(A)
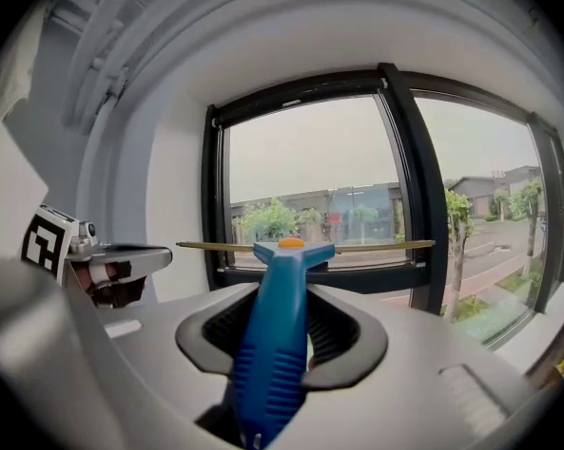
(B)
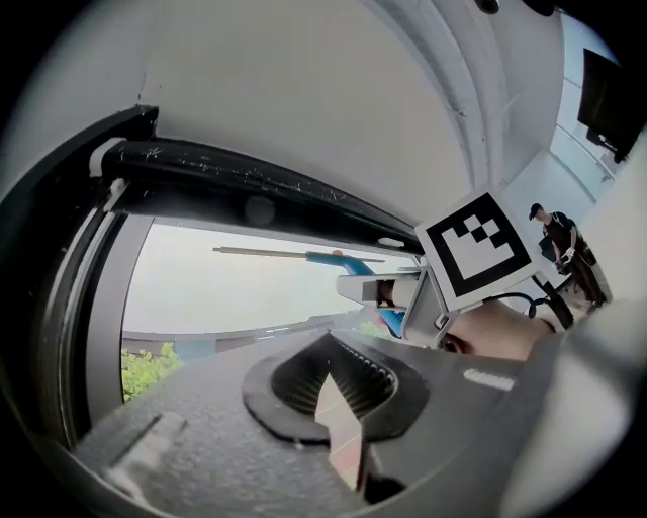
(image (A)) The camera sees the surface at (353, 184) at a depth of 21.3 inches.
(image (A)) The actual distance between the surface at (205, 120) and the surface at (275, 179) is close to 20.0 inches.
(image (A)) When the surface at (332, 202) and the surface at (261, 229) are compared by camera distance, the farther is the surface at (261, 229).
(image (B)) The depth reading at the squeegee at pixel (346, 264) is 7.9 inches.
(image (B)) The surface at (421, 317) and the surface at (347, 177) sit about 12.2 inches from each other.
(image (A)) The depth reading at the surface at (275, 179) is 25.4 inches.
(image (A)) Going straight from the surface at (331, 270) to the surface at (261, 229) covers 13.9 inches.
